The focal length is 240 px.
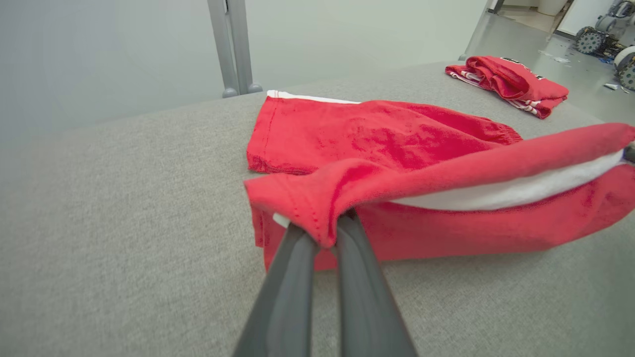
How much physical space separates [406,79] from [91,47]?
24.11 inches

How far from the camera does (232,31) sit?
0.560 meters

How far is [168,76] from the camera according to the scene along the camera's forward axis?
1.797 ft

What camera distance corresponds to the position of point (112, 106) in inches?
20.70

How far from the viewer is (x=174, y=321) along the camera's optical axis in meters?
0.148

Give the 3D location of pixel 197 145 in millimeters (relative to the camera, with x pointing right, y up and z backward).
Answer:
(-132, 28, -264)

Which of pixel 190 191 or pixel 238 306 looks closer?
pixel 238 306

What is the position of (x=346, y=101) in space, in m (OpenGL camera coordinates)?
(0.041, 0.099, -0.345)

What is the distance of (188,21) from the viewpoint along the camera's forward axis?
502 mm

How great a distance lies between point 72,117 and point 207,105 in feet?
1.333

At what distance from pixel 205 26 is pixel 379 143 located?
1.629 feet

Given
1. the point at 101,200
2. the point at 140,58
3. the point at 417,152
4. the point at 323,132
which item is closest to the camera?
the point at 101,200

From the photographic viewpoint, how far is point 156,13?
0.466m

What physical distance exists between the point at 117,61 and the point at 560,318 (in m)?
0.760

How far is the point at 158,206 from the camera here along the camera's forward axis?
204 mm

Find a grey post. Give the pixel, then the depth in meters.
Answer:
(241, 53), 0.599 meters

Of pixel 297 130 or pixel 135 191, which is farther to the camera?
pixel 297 130

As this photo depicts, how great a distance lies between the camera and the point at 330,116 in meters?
0.315
